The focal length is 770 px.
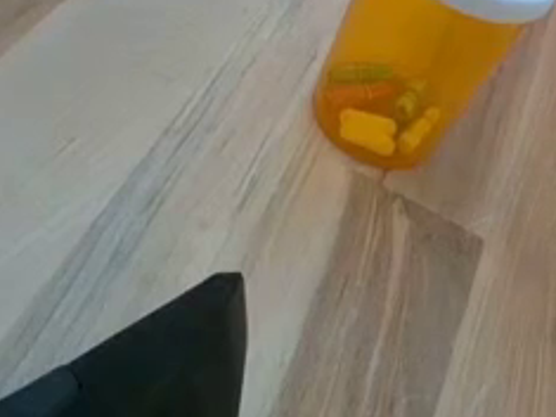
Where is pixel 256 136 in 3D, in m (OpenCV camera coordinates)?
(-0.005, -0.019, 0.205)

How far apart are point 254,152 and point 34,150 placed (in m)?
0.053

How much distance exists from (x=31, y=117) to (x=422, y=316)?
0.106 metres

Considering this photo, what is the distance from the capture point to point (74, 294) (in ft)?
0.551

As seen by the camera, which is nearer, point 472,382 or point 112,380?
point 112,380

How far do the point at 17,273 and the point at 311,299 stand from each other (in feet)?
0.210

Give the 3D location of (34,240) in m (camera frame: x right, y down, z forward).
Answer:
(-0.052, 0.007, 0.172)

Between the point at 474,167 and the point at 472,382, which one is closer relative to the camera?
the point at 472,382

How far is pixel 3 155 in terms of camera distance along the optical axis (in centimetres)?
18.2

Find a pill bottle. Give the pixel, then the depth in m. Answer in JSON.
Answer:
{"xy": [431, 20], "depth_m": 0.166}

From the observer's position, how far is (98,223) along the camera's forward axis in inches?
7.02

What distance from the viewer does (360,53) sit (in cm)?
18.9

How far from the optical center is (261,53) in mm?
222

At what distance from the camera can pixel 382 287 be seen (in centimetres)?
18.9

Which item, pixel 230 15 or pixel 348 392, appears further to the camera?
pixel 230 15

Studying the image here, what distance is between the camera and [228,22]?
22.6cm

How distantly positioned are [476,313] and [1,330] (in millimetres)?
110

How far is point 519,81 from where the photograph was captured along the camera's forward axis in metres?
0.248
